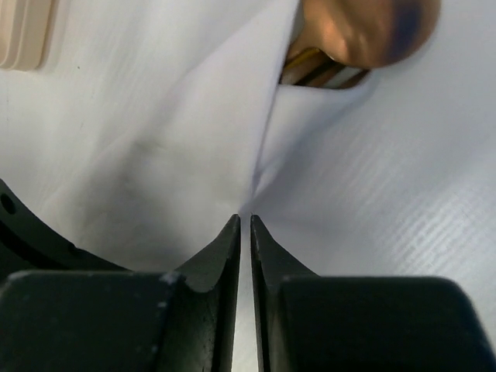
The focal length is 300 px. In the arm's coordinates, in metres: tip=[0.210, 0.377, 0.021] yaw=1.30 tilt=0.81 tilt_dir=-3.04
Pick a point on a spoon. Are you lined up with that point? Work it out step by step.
Spoon: pixel (366, 35)
Going straight down, the gripper lands at: (247, 220)
Error right in the picture ≈ 0.053 m
Error up in the picture ≈ 0.080 m
Picture right, in the arm's axes = (cos(yaw), sin(yaw)) = (cos(1.30), sin(1.30)) = (0.267, 0.964)
Picture up, in the arm's axes = (-sin(yaw), cos(yaw)) = (-0.964, 0.267)
Move = error right · picture right + error up · picture up = 0.053 · (0.267, 0.964) + 0.080 · (-0.964, 0.267) = (-0.063, 0.072) m
Goal = tip + move = (0.210, 0.377) + (-0.063, 0.072) = (0.147, 0.449) m
Length of the move = √((-0.063)² + 0.072²) = 0.096 m
Lined up (within 0.02 m)? 0.096 ≥ 0.02, so no
